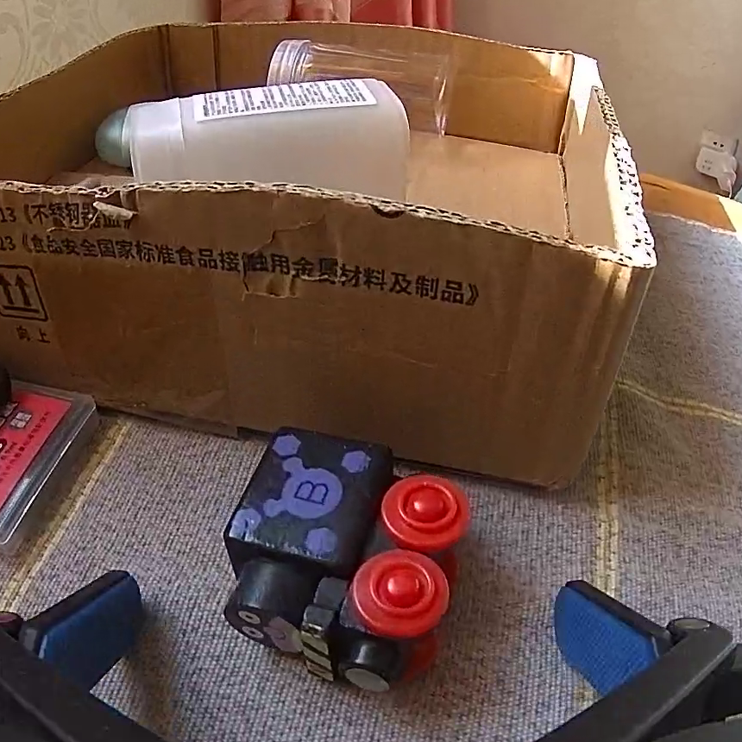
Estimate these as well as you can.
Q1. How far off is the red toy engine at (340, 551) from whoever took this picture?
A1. around 13.2 centimeters

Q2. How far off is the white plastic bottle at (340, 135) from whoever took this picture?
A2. around 17.6 centimeters

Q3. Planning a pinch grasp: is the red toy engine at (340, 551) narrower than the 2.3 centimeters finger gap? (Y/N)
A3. N

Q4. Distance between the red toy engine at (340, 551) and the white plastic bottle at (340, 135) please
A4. around 12.1 centimeters

